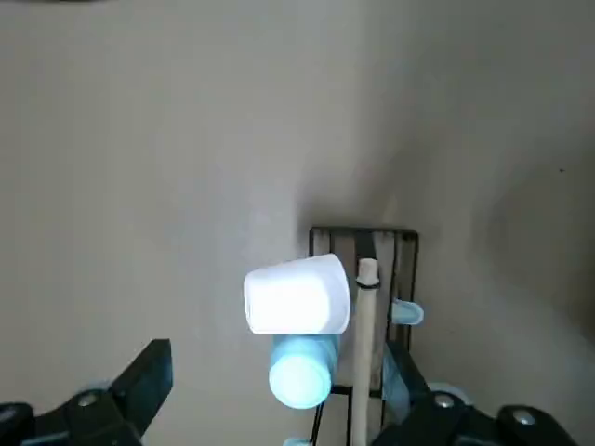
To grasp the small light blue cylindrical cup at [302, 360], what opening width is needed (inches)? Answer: 2.3 inches.
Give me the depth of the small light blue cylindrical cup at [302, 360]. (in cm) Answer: 31.7 centimetres.
